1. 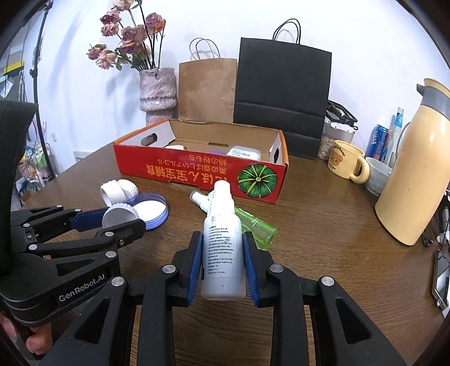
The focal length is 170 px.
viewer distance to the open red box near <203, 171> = 26.9 cm
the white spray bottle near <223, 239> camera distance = 10.7 cm
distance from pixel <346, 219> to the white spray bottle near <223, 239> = 25.3 cm
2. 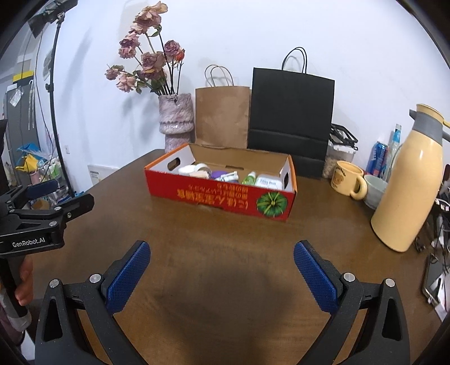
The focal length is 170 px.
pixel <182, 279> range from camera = 21.4 cm
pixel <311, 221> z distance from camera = 32.6 cm
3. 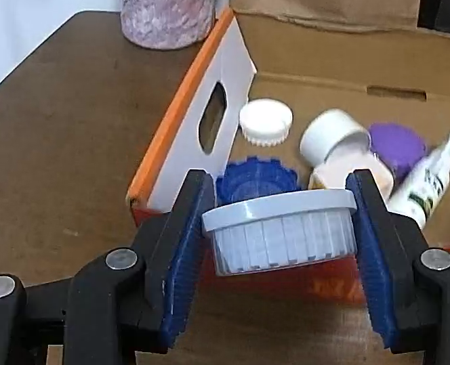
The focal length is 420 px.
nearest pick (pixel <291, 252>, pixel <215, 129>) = pixel <291, 252>
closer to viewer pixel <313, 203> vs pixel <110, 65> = pixel <313, 203>
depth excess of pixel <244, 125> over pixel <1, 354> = 25.3 cm
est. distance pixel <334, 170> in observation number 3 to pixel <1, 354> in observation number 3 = 21.2 cm
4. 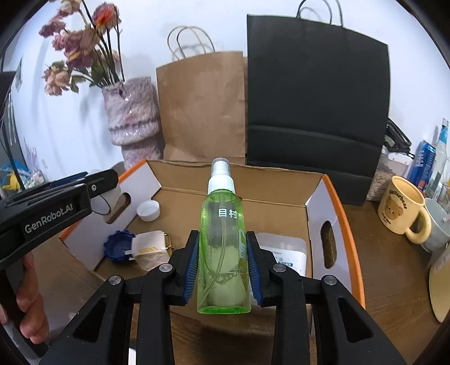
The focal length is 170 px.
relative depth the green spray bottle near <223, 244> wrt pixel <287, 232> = -13.8 cm
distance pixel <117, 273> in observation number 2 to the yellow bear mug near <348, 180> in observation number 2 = 52.8 cm
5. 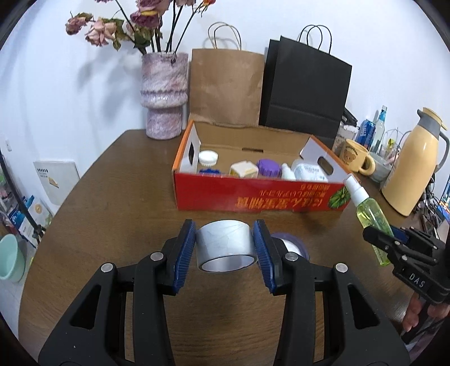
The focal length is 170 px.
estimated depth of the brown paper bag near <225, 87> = 42.4 cm
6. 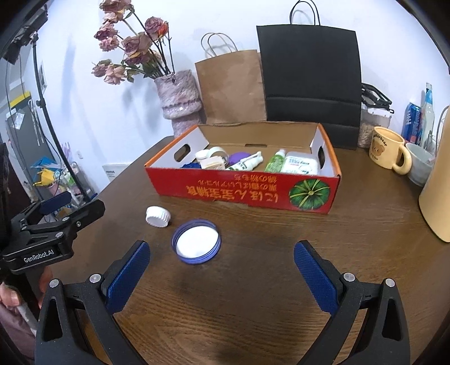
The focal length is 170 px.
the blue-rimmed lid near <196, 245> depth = 22.9 cm
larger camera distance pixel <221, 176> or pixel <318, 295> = pixel <221, 176>
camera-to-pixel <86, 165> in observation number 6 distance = 118.3 cm
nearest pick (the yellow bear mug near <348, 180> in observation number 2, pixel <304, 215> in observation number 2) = pixel <304, 215> in observation number 2
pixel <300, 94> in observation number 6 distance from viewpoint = 34.0 cm
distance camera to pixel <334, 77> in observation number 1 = 38.0 cm
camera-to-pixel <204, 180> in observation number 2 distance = 32.7 cm
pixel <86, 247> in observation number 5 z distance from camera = 16.6 cm
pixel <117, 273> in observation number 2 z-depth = 6.5 cm
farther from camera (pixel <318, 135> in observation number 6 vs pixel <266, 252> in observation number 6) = pixel <318, 135> in observation number 6
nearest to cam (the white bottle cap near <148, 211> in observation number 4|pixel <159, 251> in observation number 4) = pixel <159, 251> in observation number 4
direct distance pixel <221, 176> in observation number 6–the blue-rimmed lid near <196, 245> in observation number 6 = 10.3 cm
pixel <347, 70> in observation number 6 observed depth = 24.4 cm
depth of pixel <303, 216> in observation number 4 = 25.8 cm
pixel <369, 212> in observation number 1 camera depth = 25.4 cm
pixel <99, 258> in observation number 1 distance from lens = 7.4 cm
